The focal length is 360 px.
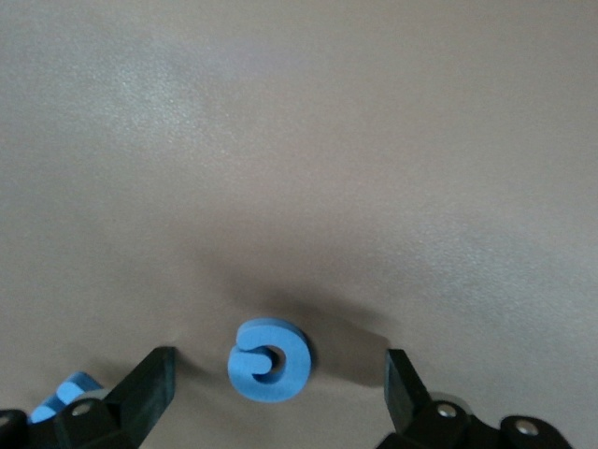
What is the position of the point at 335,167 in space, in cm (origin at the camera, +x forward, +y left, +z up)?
(13.7, -1.3, 2.3)

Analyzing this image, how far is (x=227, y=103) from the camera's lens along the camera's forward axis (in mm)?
133

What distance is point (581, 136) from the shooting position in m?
0.140

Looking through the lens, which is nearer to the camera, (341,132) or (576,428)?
(341,132)

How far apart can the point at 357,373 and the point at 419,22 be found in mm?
138

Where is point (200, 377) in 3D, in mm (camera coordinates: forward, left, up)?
(145, 41, -60)

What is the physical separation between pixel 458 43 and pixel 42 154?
0.159m

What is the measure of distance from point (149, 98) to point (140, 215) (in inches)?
1.69

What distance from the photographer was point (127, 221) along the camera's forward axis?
0.447 ft

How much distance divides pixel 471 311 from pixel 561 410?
0.062m

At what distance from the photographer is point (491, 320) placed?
148 millimetres

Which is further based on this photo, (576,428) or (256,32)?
(576,428)

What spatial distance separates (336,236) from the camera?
14.1 centimetres

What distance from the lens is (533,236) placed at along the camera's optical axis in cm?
14.4

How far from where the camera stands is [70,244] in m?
0.136

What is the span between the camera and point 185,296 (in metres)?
0.141
